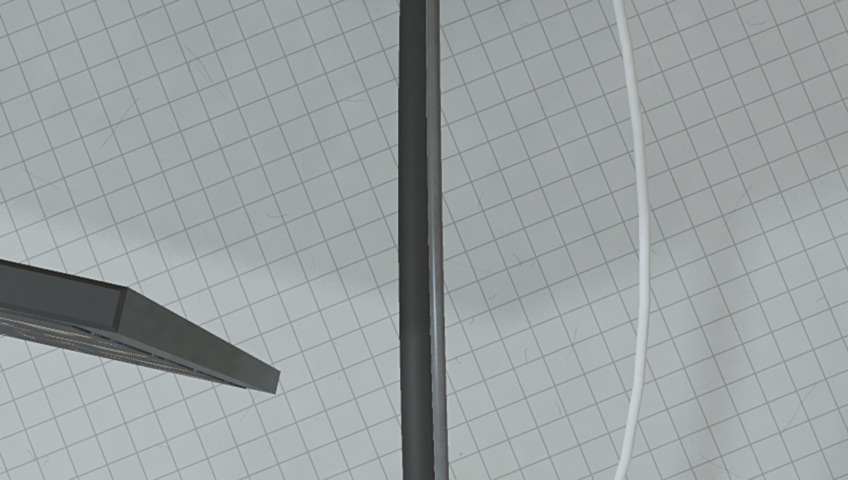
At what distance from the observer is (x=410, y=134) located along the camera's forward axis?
67.9 centimetres

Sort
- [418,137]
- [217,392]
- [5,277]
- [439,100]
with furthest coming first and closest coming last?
[217,392] > [418,137] > [439,100] > [5,277]

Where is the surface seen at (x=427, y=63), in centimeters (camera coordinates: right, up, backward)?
(0.1, 4.9, -60.2)

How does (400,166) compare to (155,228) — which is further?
(155,228)

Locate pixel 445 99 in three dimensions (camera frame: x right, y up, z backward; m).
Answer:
(0.009, 0.057, -0.865)

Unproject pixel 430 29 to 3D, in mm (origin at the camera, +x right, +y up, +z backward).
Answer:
(2, 59, -605)

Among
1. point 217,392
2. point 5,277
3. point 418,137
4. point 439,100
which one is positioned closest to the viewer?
point 5,277

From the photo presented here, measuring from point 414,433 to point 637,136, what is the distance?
0.401 ft

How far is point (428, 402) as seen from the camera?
672 millimetres

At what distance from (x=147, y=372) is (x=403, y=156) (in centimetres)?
21.8

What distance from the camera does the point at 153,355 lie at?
0.473m

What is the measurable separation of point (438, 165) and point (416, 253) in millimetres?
84

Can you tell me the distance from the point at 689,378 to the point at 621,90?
119mm

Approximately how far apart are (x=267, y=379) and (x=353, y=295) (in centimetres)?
18.7

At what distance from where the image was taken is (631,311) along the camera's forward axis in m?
0.856

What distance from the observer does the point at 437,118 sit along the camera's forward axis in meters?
0.596

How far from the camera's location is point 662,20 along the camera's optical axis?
868 millimetres

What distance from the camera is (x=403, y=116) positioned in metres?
0.682

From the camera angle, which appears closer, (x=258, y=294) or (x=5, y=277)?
(x=5, y=277)

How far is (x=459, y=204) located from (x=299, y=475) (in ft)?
0.411

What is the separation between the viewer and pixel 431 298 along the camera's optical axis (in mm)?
590

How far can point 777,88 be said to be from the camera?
34.04 inches
